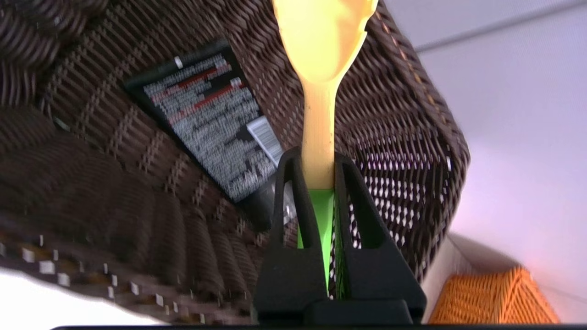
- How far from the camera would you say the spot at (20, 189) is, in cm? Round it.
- Around 11 cm.
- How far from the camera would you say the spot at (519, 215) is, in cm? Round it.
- Around 30 cm.
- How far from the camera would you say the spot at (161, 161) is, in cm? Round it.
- Around 20 cm.
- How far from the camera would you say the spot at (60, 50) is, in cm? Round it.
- Around 17 cm.
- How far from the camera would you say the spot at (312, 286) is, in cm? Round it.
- Around 7 cm.
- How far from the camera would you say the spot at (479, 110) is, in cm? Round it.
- Around 21 cm.
